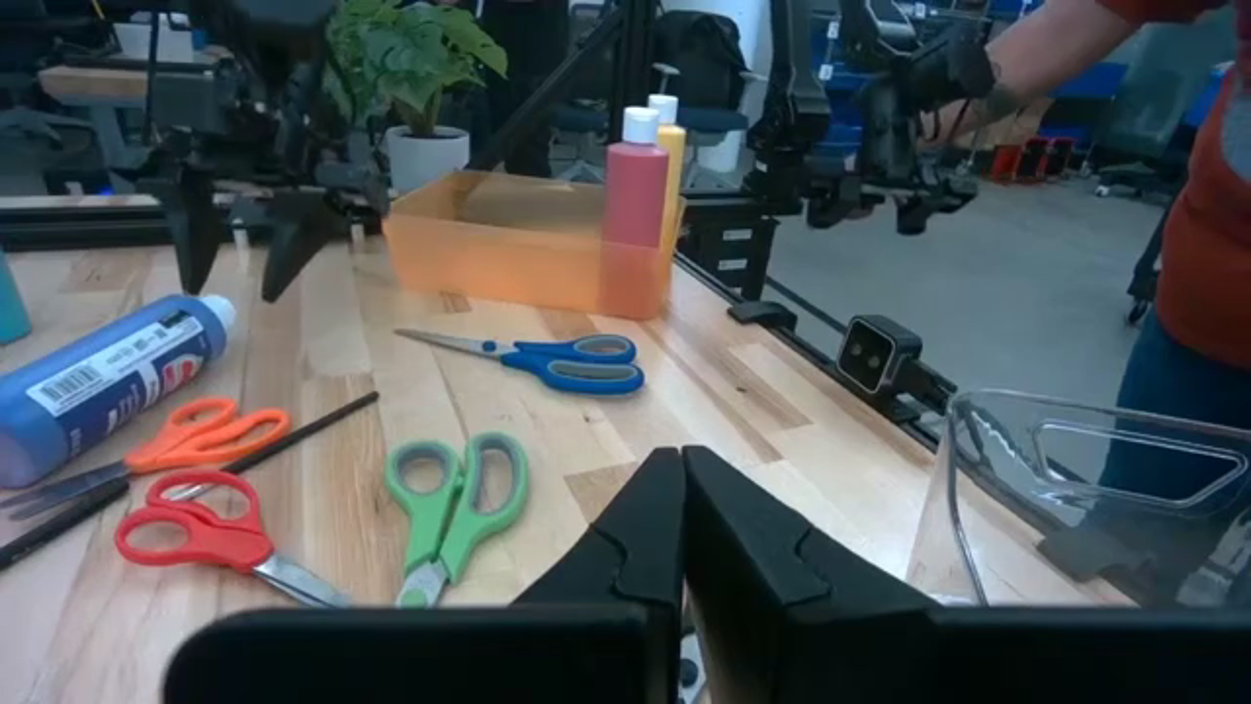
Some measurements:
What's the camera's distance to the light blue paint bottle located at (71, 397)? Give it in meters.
0.314 m
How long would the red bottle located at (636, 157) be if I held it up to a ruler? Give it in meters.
0.103 m
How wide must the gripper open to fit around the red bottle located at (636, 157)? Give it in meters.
0.046 m
